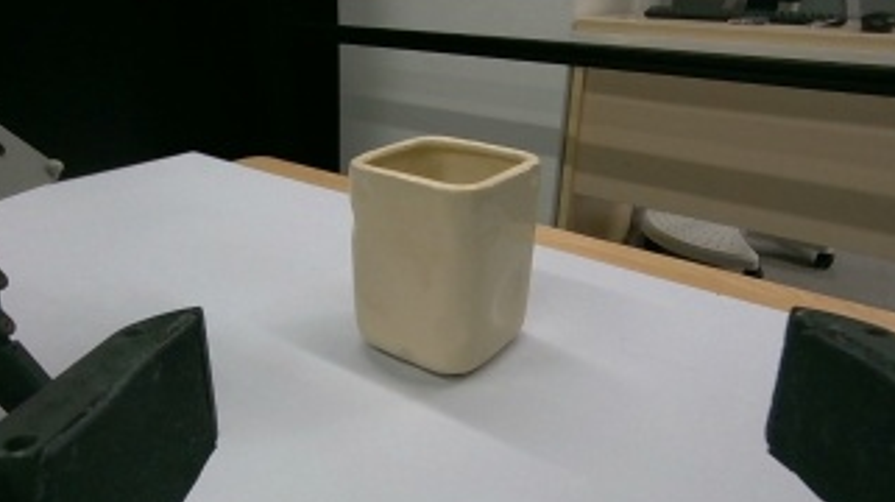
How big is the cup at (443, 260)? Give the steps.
Actual span ≈ 13.2 cm
Opposite edges: (443, 138), (443, 372)
Span in the image = 372 − 138 = 234 px
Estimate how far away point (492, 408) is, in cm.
29.9
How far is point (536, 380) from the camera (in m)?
0.32
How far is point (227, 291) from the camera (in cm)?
40.8
